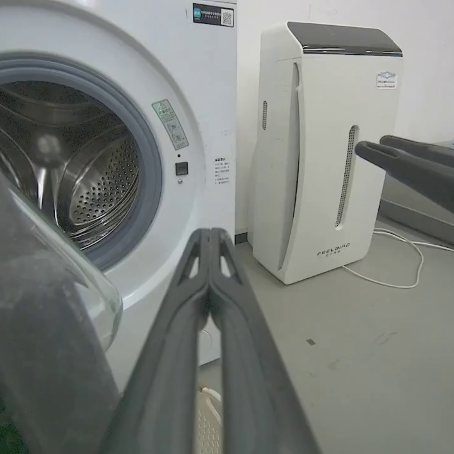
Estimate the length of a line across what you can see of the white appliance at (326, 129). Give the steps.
Physical span ≈ 72.7 cm
Edge pixels: (317, 274), (333, 25)
Apparent span = sqrt((333 - 317)^2 + (274 - 25)^2) = 250 px
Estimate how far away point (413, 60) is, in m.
1.260
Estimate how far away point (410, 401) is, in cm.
63.5
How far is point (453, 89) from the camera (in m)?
1.444
